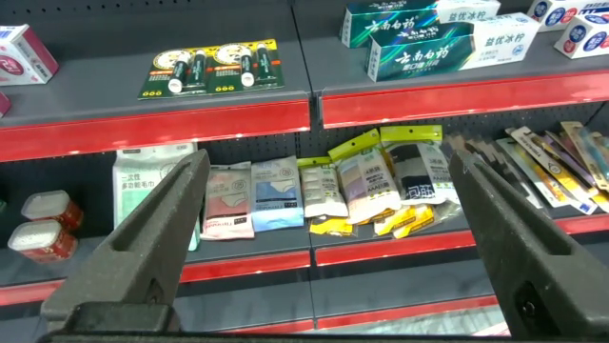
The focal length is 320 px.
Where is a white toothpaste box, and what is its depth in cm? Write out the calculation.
Location: (29, 63)
Opposite edges: (29, 26), (29, 83)
Apparent size = 83 − 26 = 57 px
Physical size ≈ 7.0 cm
Distance = focal length × physical size / apparent size = 320 × 7.0 / 57 = 39.3 cm
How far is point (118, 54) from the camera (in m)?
0.468
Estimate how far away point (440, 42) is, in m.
0.377
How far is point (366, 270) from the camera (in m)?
1.012
